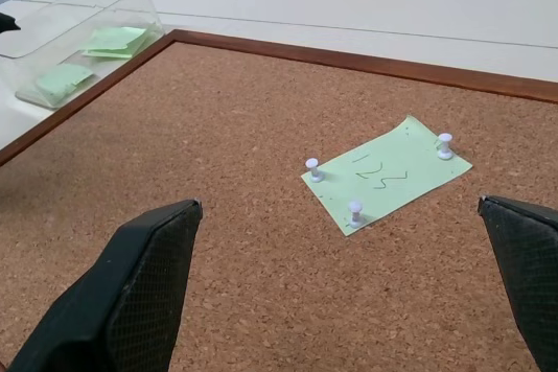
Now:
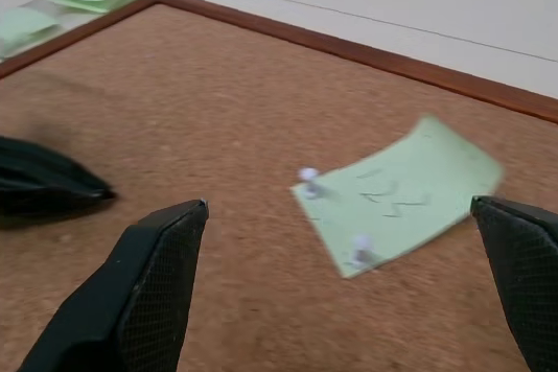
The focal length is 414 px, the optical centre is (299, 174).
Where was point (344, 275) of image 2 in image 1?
[345, 234]
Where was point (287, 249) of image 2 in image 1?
[301, 221]
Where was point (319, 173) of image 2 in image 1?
[321, 163]
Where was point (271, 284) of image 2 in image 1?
[291, 247]
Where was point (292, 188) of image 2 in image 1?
[301, 176]
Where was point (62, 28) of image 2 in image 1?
[97, 77]
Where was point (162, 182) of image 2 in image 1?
[200, 185]
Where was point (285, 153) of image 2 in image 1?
[293, 150]
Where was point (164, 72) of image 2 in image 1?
[189, 100]
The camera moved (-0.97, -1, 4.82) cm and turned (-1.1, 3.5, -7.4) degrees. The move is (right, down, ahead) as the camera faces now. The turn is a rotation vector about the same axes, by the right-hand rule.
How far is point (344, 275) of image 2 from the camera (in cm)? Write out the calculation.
Same point in image 1: (345, 234)
Lens distortion: small
Without the rotation = (345, 234) rotated by (1.1, -3.5, 7.4) degrees = (312, 229)
Disparity in y = 229 - 275 = -46 px
Pixels from centre = 229 - 174 = 55 px
Depth = (focal length * move down - pixels from centre * move ahead) / disparity = (414 * (-1) - 55 * 4.82) / (-46) = (-414 - 265.1) / (-46) = -679.1 / (-46) = 14.8 cm
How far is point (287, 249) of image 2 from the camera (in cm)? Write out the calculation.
Same point in image 1: (301, 221)
Lens distortion: small
Without the rotation = (301, 221) rotated by (1.1, -3.5, 7.4) degrees = (270, 211)
Disparity in y = 211 - 249 = -38 px
Pixels from centre = 211 - 174 = 37 px
Depth = (focal length * move down - pixels from centre * move ahead) / disparity = (414 * (-1) - 37 * 4.82) / (-38) = (-414 - 178.34) / (-38) = -592.34 / (-38) = 15.6 cm
